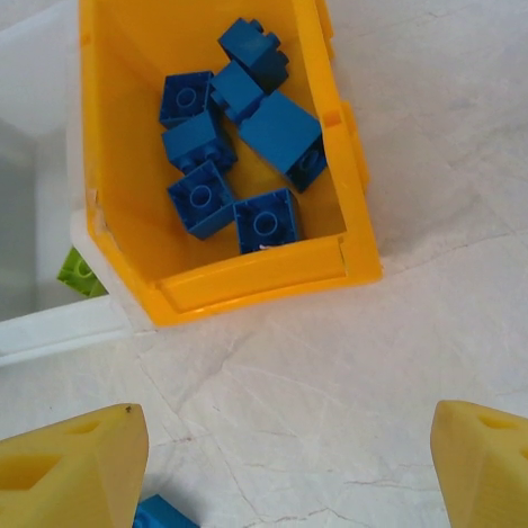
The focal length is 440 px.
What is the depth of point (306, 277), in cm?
20.7
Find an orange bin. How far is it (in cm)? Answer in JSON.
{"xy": [142, 33], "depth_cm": 25.3}
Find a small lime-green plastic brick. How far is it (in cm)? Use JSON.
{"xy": [77, 275], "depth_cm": 28.1}
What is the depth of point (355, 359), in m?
0.23
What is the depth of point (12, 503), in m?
0.06
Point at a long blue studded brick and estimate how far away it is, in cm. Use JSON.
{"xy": [244, 43], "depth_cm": 24.9}
